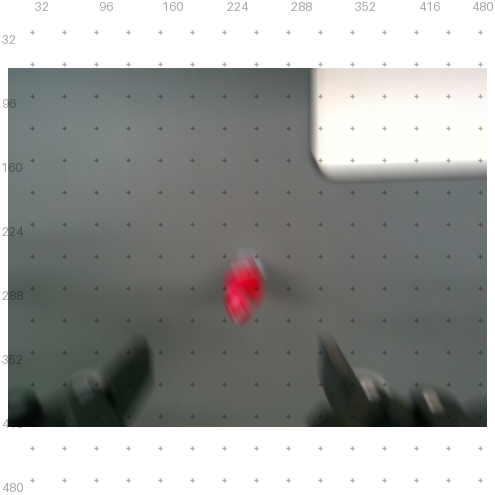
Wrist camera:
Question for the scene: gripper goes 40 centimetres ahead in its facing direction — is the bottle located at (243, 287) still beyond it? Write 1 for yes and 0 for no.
0

